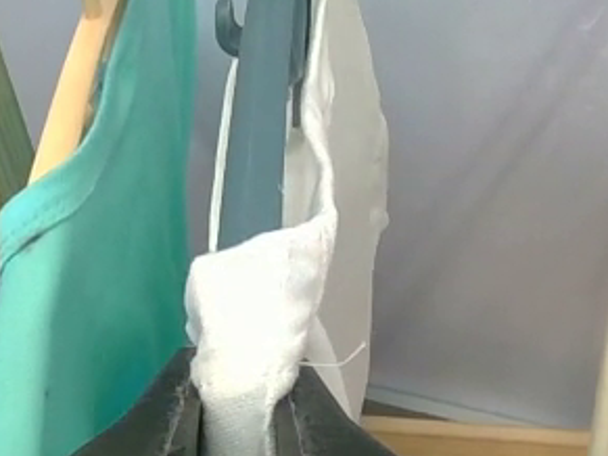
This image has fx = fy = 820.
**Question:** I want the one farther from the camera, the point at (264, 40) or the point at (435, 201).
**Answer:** The point at (435, 201)

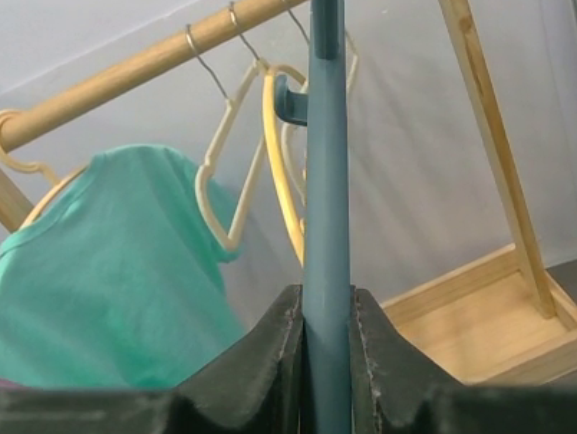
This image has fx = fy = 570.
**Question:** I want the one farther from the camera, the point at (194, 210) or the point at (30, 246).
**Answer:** The point at (194, 210)

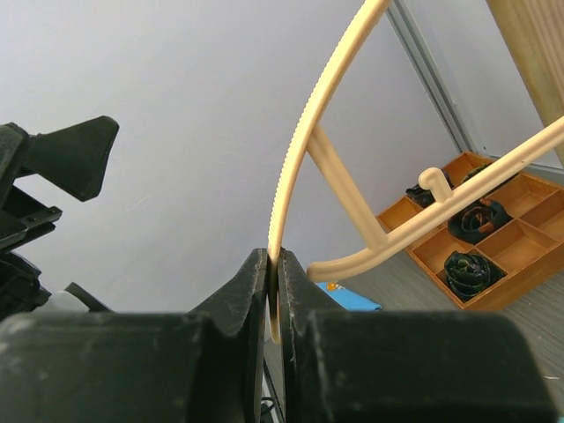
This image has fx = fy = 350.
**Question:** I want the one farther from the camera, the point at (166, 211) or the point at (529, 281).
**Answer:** The point at (166, 211)

